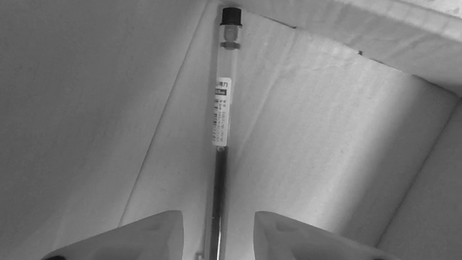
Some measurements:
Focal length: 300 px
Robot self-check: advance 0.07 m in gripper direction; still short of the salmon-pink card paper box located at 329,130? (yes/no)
No
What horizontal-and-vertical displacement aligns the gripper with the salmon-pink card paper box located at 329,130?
0.043 m to the right and 0.014 m up
